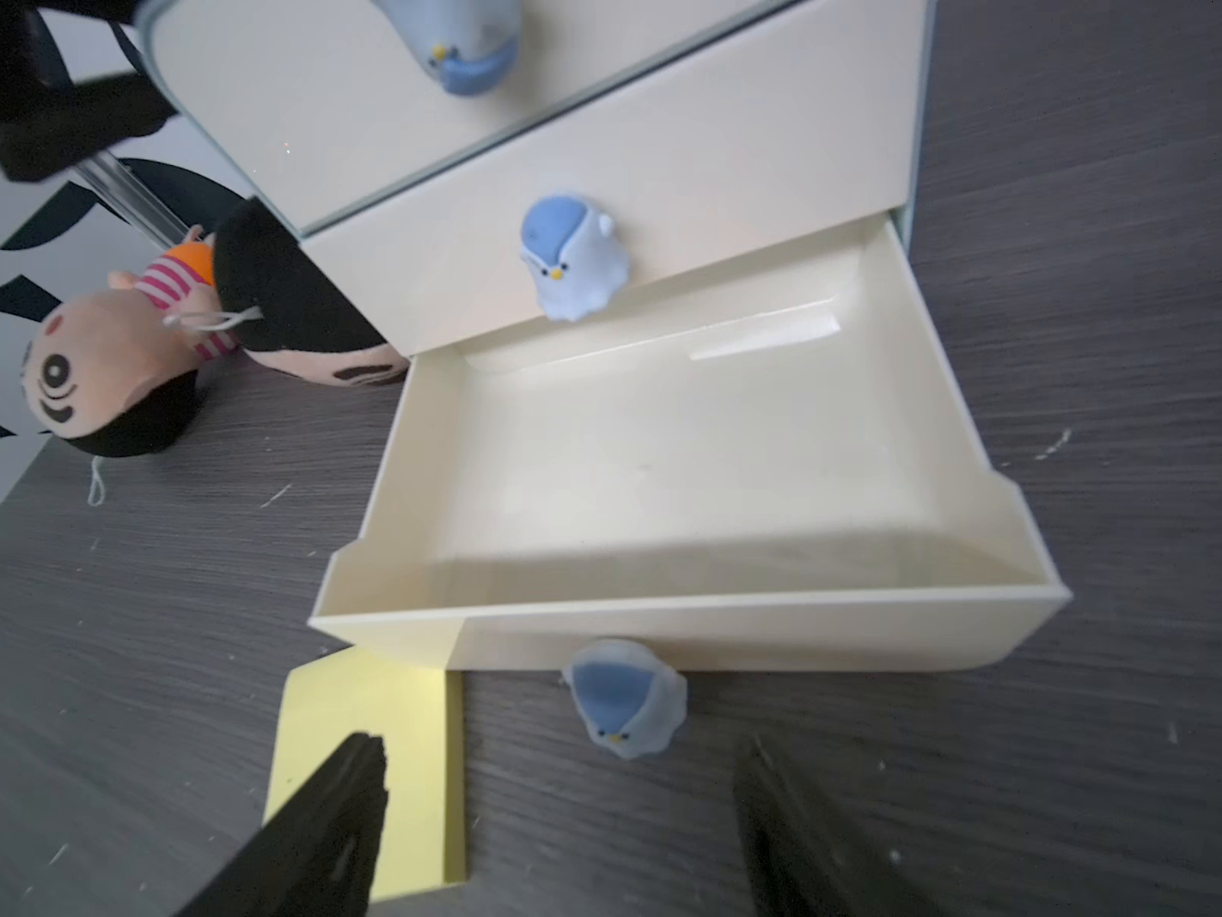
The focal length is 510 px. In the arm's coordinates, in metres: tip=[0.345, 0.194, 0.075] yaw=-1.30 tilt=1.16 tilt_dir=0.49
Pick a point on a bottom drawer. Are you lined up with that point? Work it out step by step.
Bottom drawer: pixel (735, 616)
Where the gripper would land if it went straight down: (678, 794)
Error right in the picture ≈ 0.032 m
Error up in the picture ≈ 0.024 m
Picture right, in the arm's axes = (cos(yaw), sin(yaw)) = (cos(-1.30), sin(-1.30)) = (0.267, -0.964)
Picture up, in the arm's axes = (-sin(yaw), cos(yaw)) = (0.964, 0.267)
Move = error right × picture right + error up × picture up = 0.032 × (0.267, -0.964) + 0.024 × (0.964, 0.267) = (0.032, -0.024) m
Goal = tip + move = (0.345, 0.194) + (0.032, -0.024) = (0.377, 0.170) m
Length of the move = √(0.032² + (-0.024)²) = 0.040 m
Lined up (within 0.02 m)? 0.040 ≥ 0.02, so no
